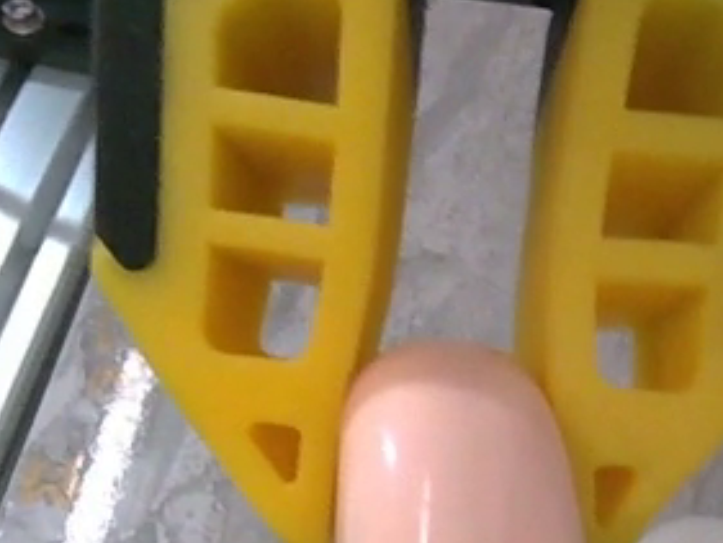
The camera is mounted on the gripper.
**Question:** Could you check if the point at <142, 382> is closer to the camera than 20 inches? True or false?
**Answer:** True

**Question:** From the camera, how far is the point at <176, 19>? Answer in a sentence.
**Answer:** That's 3.5 inches.

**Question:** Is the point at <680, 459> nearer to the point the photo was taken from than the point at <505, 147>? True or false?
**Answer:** True

